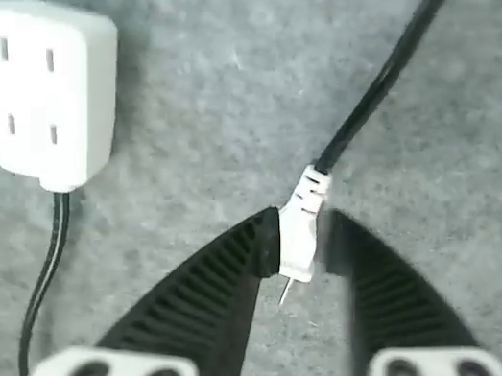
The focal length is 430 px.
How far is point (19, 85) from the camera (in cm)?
12.2
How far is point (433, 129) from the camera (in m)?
0.148
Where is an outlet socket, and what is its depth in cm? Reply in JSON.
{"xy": [54, 95], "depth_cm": 12.3}
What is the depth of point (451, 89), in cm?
14.3
